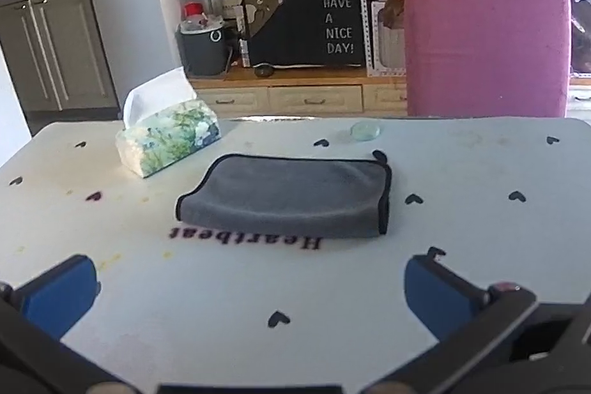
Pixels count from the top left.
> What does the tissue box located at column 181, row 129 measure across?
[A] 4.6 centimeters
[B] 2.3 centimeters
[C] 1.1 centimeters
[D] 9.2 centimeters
[D] 9.2 centimeters
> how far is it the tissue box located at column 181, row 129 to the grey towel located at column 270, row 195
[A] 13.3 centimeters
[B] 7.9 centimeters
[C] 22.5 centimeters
[C] 22.5 centimeters
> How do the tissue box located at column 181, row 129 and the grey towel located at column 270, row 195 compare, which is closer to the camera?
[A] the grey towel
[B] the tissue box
[A] the grey towel
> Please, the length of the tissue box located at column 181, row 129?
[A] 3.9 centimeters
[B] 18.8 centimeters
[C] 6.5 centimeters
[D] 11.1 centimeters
[B] 18.8 centimeters
